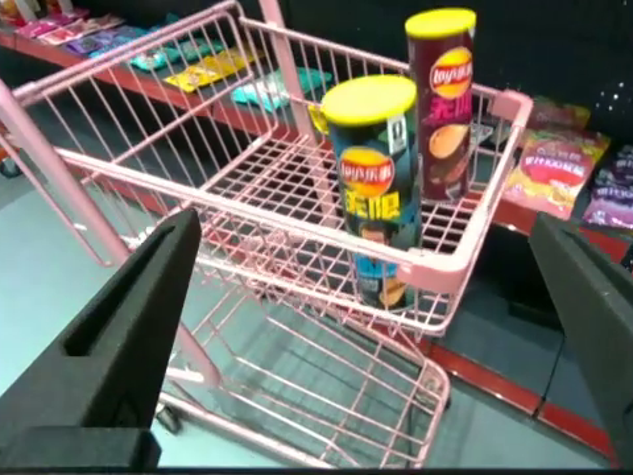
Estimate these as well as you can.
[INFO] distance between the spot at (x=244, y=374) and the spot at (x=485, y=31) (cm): 90.0
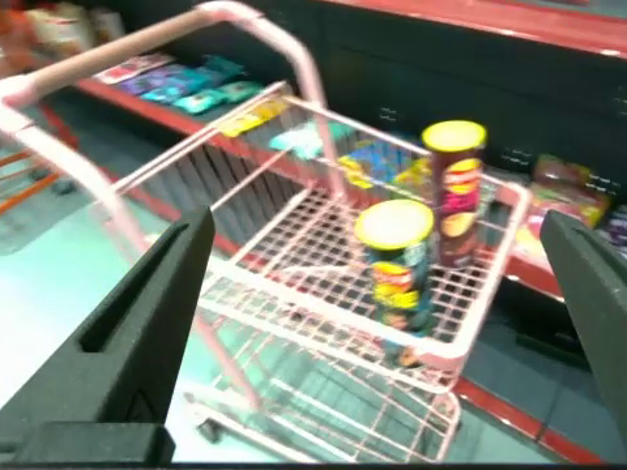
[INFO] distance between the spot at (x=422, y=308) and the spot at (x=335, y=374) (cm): 75.6
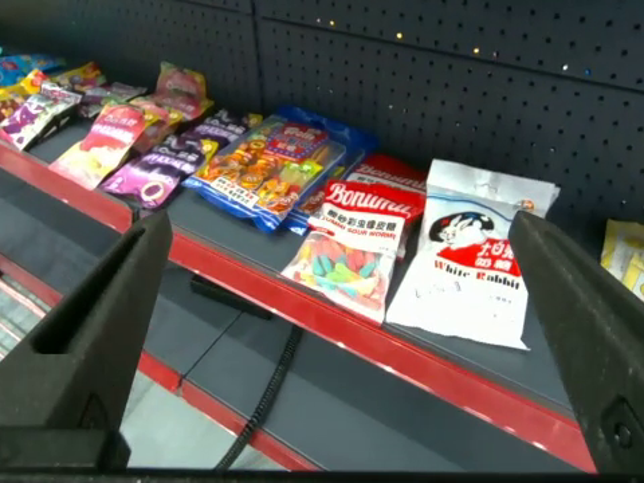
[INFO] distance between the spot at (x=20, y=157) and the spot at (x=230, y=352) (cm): 51.0
